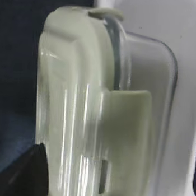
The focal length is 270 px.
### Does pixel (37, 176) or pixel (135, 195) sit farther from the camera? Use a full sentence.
Of pixel (37, 176) and pixel (135, 195), the more remote from the camera is pixel (135, 195).

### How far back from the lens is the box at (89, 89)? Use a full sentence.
In this image, the depth of the box at (89, 89) is roughly 120 millimeters.

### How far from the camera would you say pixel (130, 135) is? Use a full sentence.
In this image, the depth of pixel (130, 135) is roughly 124 millimeters.

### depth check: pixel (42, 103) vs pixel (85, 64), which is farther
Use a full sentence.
When pixel (42, 103) and pixel (85, 64) are compared by camera distance, the farther is pixel (42, 103).

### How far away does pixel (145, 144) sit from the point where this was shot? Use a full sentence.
The distance from the camera to pixel (145, 144) is 133 millimeters.

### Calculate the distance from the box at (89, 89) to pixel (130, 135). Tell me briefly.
Straight-line distance, the box at (89, 89) to pixel (130, 135): 28 millimeters.

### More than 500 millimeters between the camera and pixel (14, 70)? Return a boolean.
False

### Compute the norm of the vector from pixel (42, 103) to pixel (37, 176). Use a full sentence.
The distance separating pixel (42, 103) and pixel (37, 176) is roughly 84 millimeters.

